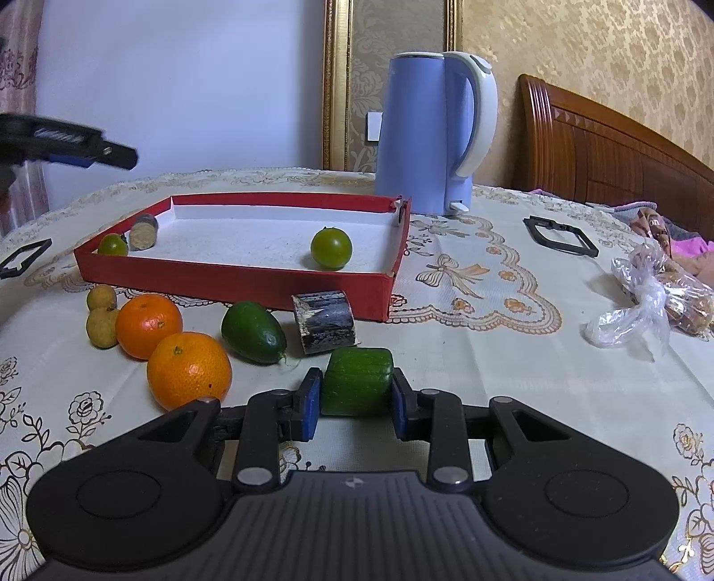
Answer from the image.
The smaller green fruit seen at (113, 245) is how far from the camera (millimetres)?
Estimated at 273 mm.

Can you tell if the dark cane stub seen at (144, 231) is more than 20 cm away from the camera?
yes

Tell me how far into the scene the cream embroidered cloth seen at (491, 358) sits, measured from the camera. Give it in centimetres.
Somewhere near 19.2 cm.

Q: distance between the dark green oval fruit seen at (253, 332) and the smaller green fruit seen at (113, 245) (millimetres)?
roughly 225 mm

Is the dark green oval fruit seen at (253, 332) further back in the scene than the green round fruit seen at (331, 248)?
no

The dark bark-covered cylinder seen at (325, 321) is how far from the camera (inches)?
The camera is 7.1 in from the dark bark-covered cylinder seen at (325, 321).

